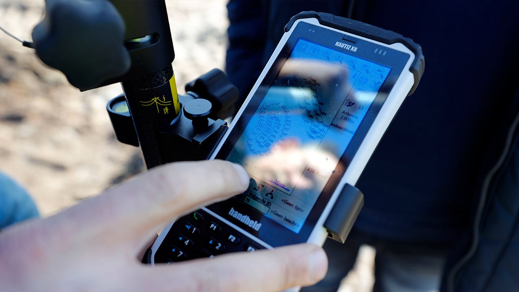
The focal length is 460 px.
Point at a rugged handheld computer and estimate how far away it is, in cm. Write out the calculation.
Position in the image: (302, 136)
Opposite edges: (178, 260), (385, 30)
Apparent span = sqrt((385 - 178)^2 + (260 - 30)^2) = 309 px
Physical span ≈ 16.4 cm
Distance from the camera = focal length * physical span / apparent span = 460 * 16.4 / 309 = 24.4 cm
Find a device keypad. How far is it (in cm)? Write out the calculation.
Position in the image: (201, 239)
Opposite edges: (161, 244), (263, 247)
Apparent span = sqrt((263 - 161)^2 + (247 - 244)^2) = 102 px
Physical span ≈ 5.4 cm
Distance from the camera = focal length * physical span / apparent span = 460 * 5.4 / 102 = 24.4 cm
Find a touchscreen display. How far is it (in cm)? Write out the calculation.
Position in the image: (304, 129)
Opposite edges: (253, 226), (344, 53)
Apparent span = sqrt((344 - 253)^2 + (226 - 53)^2) = 195 px
Physical span ≈ 10.4 cm
Distance from the camera = focal length * physical span / apparent span = 460 * 10.4 / 195 = 24.5 cm
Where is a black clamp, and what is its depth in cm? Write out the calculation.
Position in the image: (344, 213)
Opposite edges: (333, 239), (355, 187)
Apparent span = sqrt((355 - 333)^2 + (239 - 187)^2) = 56 px
Physical span ≈ 2.7 cm
Distance from the camera = focal length * physical span / apparent span = 460 * 2.7 / 56 = 22.2 cm
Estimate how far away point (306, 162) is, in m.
0.241
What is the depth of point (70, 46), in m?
0.171
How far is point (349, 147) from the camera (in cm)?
23.4
